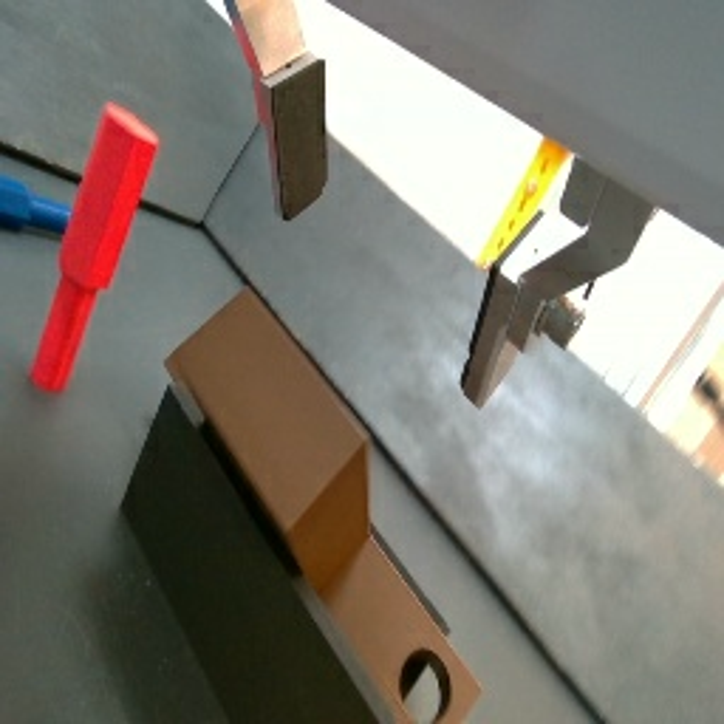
**quick check: the spot at 100,315 or the spot at 154,199 closer to cam? Use a full sentence.**
Comparing how far the spot at 100,315 and the spot at 154,199 are from the camera, the nearer is the spot at 100,315.

**From the camera, how far is the spot at 581,606? Use a full sentence.**
Relative to the camera, the spot at 581,606 sits at a depth of 32.7 cm.

**Is the spot at 572,640 or the spot at 233,507 the nearer one? Use a full sentence.**
Of the spot at 233,507 and the spot at 572,640, the one nearer the lens is the spot at 233,507.

**Depth of the spot at 295,202 from the viewer? Use a full sentence.**
Along the camera's viewing axis, the spot at 295,202 is 15.5 cm out.

**How much distance separates the camera from the spot at 434,173? Use a full sentence.**
Looking through the camera, the spot at 434,173 is about 87.8 cm away.

